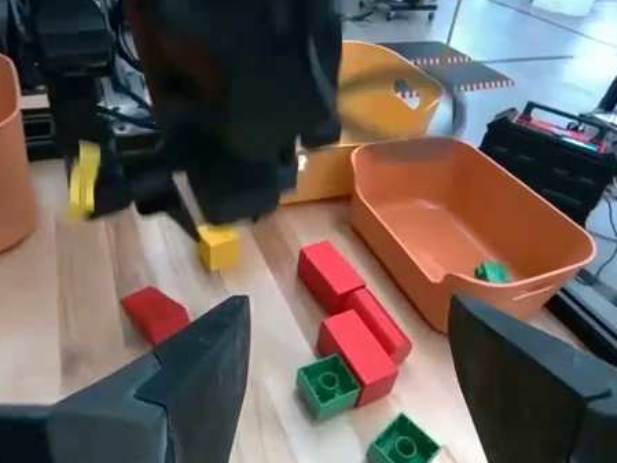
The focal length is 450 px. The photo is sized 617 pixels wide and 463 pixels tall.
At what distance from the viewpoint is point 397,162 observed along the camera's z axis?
1.534 feet

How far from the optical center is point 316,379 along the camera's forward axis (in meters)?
0.310

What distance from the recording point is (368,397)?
0.309 meters

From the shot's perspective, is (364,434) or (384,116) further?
(384,116)

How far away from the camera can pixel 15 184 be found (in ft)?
1.177

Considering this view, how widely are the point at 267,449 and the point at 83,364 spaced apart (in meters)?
0.145

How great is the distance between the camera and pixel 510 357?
0.250ft

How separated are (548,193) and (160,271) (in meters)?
2.004

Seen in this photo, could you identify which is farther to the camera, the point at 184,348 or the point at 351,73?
the point at 351,73

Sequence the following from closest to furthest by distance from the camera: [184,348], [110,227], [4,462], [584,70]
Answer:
[4,462] < [184,348] < [110,227] < [584,70]

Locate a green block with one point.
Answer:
(491,271)

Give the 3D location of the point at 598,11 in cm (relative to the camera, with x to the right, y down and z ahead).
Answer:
(289.4, -219.5, 444.6)

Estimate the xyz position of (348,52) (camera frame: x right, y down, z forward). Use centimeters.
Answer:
(5.1, -22.7, 57.0)

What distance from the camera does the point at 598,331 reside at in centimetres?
37.2

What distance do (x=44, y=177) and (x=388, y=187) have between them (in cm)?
37.4

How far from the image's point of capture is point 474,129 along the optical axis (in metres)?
2.670

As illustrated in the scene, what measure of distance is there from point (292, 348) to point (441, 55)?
12.539 feet

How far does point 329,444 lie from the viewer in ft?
0.949
